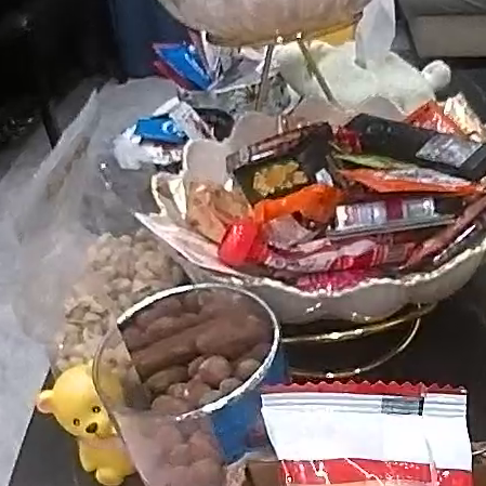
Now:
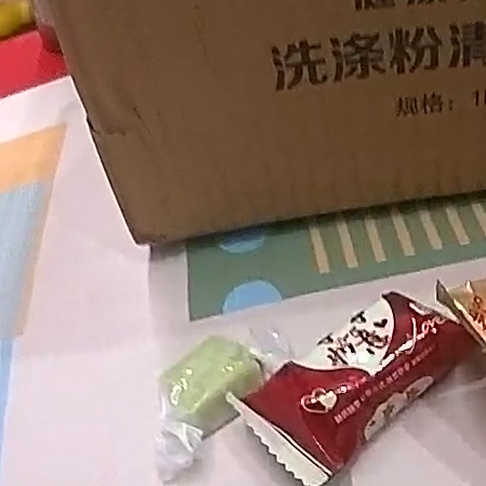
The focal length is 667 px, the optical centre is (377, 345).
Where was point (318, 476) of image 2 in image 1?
out of view
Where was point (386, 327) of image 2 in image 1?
out of view
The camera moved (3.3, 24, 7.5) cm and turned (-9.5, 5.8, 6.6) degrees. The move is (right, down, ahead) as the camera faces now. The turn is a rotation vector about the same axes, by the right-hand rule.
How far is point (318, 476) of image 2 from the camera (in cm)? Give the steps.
Match in image 1: out of view, so can't triangulate
Depth by eye ≈ 13.9 cm
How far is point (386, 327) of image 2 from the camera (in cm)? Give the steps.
Match in image 1: out of view, so can't triangulate
Depth by eye ≈ 15.4 cm
